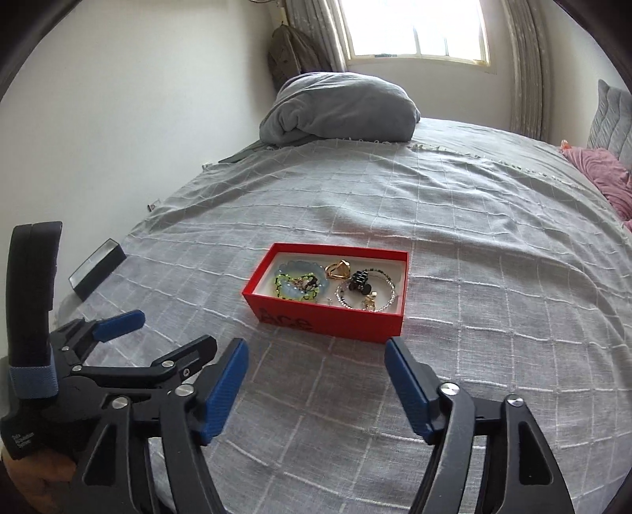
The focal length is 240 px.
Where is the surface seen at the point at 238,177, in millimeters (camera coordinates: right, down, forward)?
(-234, -302, 659)

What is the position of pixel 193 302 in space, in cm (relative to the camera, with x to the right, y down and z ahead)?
(-19.8, 3.9, 35.4)

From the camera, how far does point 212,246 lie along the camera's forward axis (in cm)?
45.3

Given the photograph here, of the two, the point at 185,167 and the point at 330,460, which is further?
the point at 185,167

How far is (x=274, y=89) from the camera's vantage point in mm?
1830

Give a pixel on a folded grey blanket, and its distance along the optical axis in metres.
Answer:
(340, 109), 0.689 metres

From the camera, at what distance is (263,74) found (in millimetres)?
1633

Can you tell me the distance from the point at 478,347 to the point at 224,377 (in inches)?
10.31

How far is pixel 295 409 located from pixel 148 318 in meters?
0.303

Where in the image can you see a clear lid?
[97,269]

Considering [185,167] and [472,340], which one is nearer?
[472,340]

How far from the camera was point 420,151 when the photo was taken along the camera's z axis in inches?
25.55

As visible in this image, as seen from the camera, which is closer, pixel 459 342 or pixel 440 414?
pixel 440 414

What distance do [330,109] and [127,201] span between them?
3.830ft

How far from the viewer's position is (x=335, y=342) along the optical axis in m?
0.268

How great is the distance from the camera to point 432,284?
29.7cm

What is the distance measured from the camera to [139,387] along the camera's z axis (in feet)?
0.295

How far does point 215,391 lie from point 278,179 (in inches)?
24.36

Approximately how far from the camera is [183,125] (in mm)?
1189
